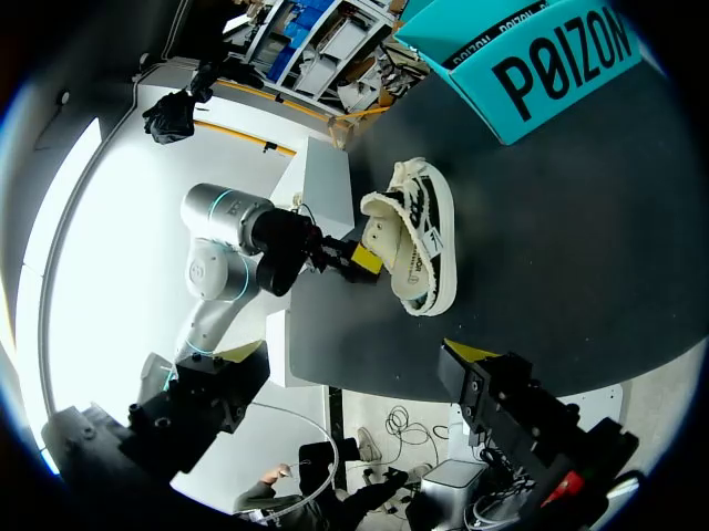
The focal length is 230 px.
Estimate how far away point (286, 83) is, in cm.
186.4
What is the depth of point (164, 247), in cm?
121.8
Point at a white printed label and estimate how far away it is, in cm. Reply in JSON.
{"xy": [432, 238], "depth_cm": 29.5}
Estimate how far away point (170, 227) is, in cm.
126.6
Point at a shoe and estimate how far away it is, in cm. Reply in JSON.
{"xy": [407, 253], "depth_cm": 32.7}
